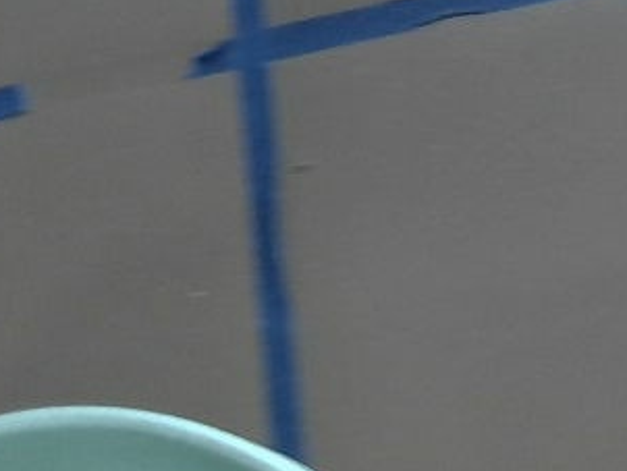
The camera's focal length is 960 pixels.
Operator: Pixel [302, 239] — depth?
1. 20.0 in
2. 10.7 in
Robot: 2
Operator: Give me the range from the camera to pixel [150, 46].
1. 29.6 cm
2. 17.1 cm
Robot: 1
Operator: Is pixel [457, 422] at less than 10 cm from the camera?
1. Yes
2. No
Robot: 2
